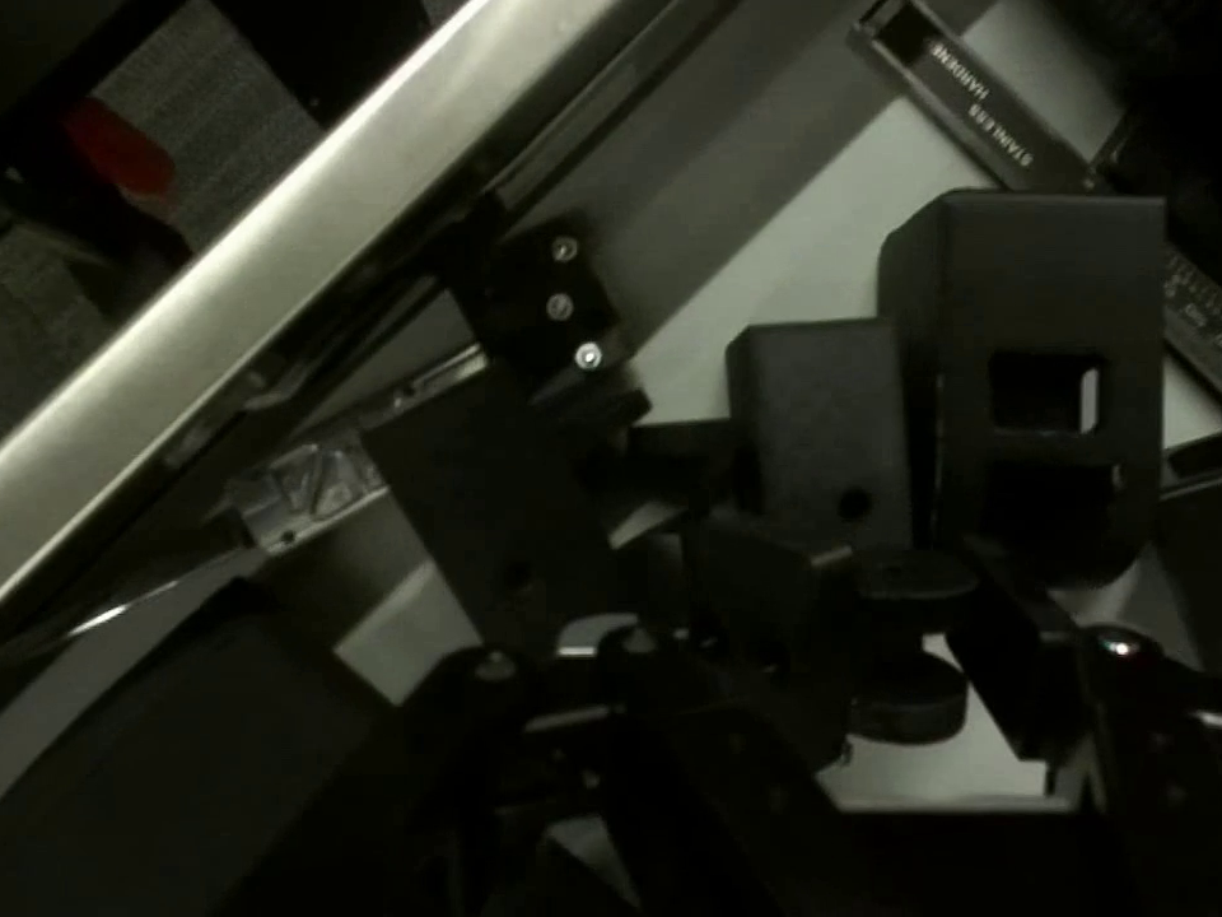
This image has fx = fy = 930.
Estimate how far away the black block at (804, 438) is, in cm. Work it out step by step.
Real size ≈ 3.2 cm
Edges: (742, 445), (903, 429)
Size in the image = √((903 − 742)² + (445 − 429)²) = 162 px
Distance = focal length × real size / size in the image = 930 × 3.2 / 162 = 18.4 cm
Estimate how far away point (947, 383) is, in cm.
17.9
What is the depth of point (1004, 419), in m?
0.18
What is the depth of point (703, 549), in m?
0.16
